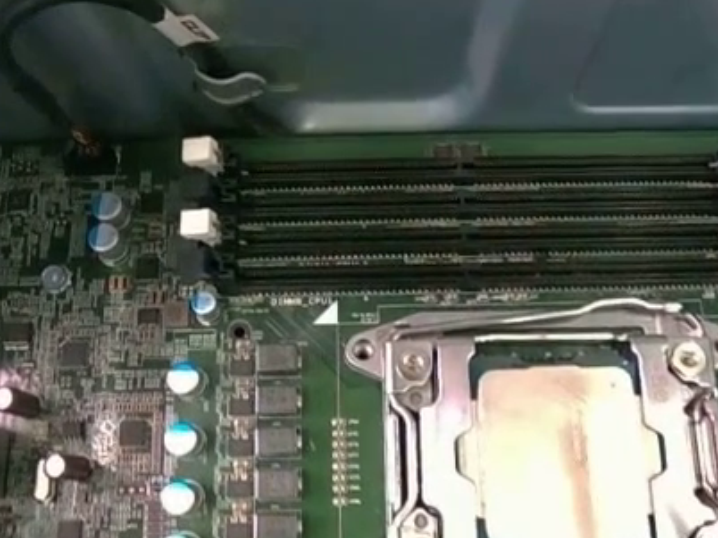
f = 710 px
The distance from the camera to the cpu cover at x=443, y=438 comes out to 17 cm.
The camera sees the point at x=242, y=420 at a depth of 18 cm.
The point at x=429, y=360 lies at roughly 18 cm from the camera.
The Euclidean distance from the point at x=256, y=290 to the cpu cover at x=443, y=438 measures 6 cm.
